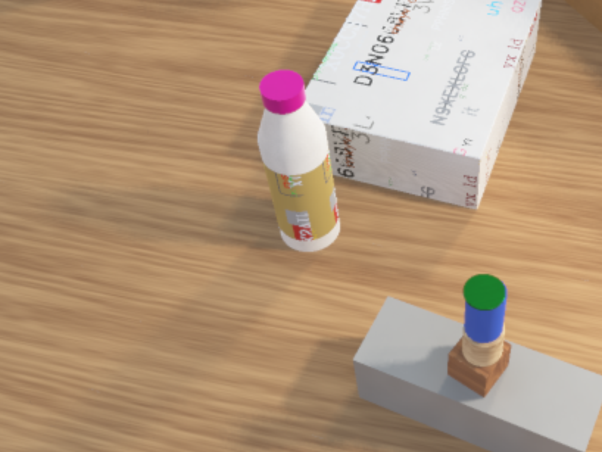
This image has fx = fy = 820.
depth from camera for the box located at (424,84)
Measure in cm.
68.4 cm
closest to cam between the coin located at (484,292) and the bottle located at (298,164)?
the coin
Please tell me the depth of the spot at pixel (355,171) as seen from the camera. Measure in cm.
70.4 cm
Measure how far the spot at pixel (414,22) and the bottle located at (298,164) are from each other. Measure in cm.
22.3 cm
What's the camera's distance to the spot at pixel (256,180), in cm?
72.8 cm
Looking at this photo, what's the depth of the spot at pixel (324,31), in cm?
84.0 cm
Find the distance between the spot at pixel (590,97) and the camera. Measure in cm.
74.0 cm
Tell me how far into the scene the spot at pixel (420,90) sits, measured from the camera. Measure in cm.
68.0 cm
